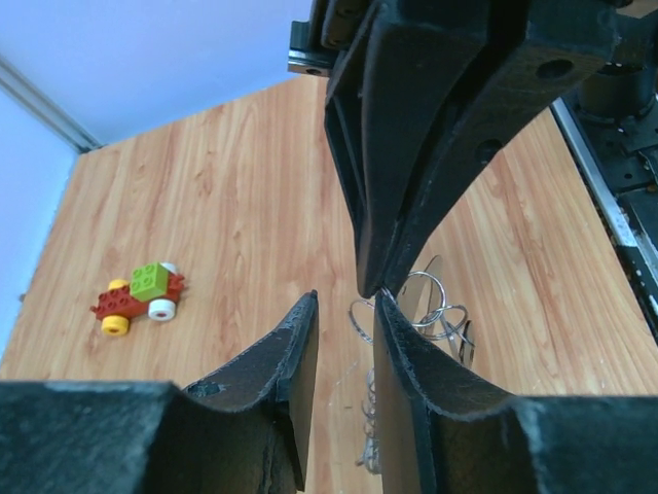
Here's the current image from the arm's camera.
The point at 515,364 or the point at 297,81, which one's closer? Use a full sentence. Comparing how far the point at 297,81 and the point at 515,364 are from the camera, the nearer is the point at 515,364.
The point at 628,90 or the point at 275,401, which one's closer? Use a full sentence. Comparing how far the point at 275,401 and the point at 628,90 are from the camera, the nearer is the point at 275,401.
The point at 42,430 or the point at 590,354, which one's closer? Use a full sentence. Comparing how far the point at 590,354 and the point at 42,430 are from the camera, the nearer is the point at 42,430.
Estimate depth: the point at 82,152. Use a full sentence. Seen from the camera, the point at 82,152 lies at a depth of 0.818 metres.
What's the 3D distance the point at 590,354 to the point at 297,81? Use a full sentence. The point at 590,354 and the point at 297,81 are 0.518 metres apart.
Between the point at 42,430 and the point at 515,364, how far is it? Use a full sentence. A string stretched from the point at 515,364 to the point at 42,430 would measure 0.360 metres.
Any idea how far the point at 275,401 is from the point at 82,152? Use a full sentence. In the real scene, the point at 275,401 and the point at 82,152 are separated by 0.890 metres, point to point.
